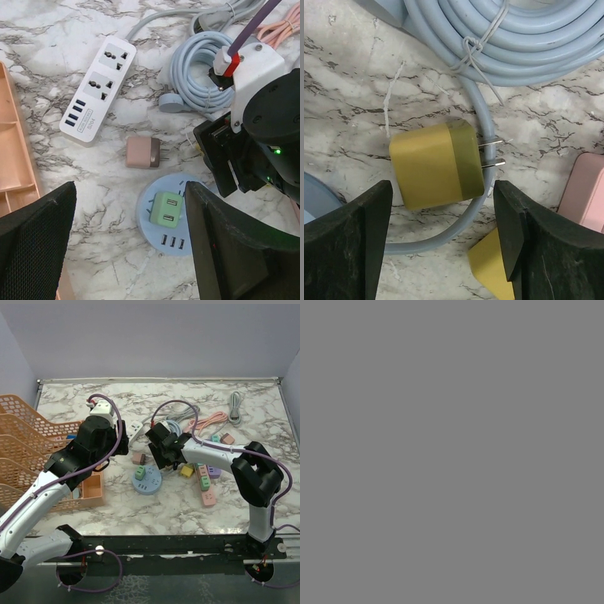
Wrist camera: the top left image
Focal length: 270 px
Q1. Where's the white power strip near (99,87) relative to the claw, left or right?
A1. left

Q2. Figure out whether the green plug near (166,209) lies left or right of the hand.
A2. right

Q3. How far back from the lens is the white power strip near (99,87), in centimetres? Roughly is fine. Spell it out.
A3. thirty-seven centimetres

